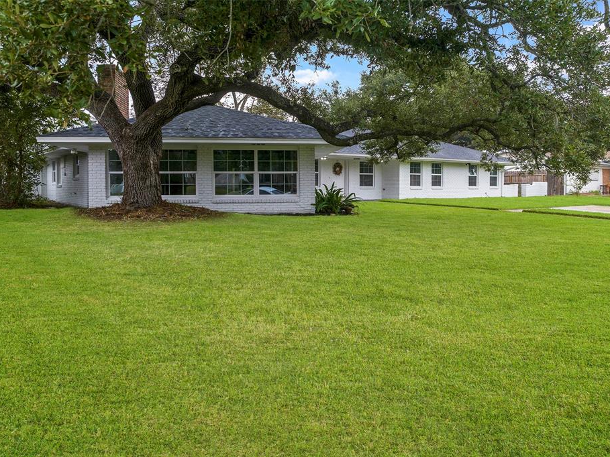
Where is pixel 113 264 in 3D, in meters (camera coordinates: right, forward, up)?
(-2.48, 6.61, -0.47)

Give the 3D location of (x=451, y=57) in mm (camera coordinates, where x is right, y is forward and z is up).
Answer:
(3005, 10238, 3521)

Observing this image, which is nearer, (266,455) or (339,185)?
(266,455)

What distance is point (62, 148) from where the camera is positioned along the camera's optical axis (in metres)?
17.5

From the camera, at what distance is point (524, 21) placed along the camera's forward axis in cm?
846

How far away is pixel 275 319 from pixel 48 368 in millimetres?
1785

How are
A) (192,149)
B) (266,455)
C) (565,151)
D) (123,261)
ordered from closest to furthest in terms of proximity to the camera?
(266,455), (123,261), (565,151), (192,149)

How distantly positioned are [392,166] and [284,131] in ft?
34.9

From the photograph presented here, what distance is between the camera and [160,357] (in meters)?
3.61

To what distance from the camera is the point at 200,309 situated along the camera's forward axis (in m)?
4.73

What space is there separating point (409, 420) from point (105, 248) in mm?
6216

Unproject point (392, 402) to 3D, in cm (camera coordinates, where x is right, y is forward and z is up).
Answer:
(52, 296, -103)

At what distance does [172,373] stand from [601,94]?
10085 millimetres

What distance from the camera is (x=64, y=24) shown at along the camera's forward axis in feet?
16.4

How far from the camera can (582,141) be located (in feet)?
34.3

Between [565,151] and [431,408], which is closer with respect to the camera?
[431,408]

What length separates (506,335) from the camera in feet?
13.2

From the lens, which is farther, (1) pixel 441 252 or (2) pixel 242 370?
(1) pixel 441 252

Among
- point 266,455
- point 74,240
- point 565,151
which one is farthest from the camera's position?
point 565,151

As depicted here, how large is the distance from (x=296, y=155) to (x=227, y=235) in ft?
24.5

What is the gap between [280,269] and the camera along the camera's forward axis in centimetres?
643

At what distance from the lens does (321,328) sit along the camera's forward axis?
4.21 metres

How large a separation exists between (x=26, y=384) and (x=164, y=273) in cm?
297
